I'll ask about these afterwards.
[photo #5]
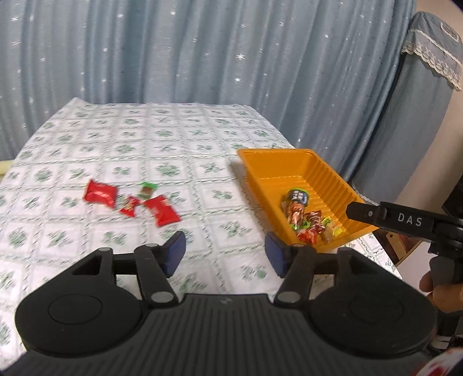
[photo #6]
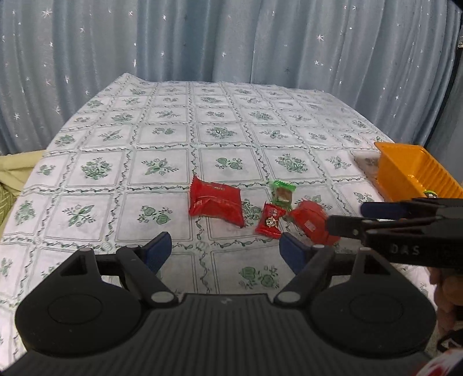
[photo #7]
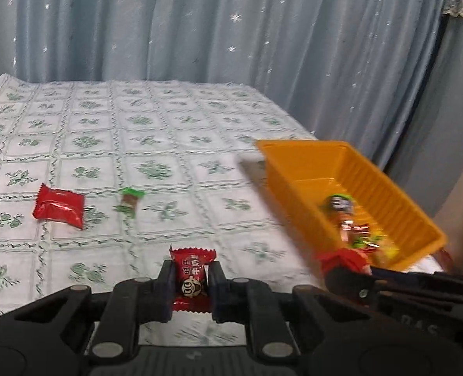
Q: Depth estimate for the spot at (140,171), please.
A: About 41.2 centimetres
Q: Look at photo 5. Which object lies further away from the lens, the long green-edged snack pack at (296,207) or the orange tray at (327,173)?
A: The orange tray
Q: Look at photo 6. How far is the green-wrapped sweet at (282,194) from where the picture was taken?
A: About 26.4 centimetres
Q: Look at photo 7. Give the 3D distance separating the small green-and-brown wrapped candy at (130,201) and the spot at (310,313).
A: About 30.3 centimetres
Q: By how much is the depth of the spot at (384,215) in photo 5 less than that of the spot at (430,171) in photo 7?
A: 98.4 centimetres
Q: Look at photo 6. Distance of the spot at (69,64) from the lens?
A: About 51.2 centimetres
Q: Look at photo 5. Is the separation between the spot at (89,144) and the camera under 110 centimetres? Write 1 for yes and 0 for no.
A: 1
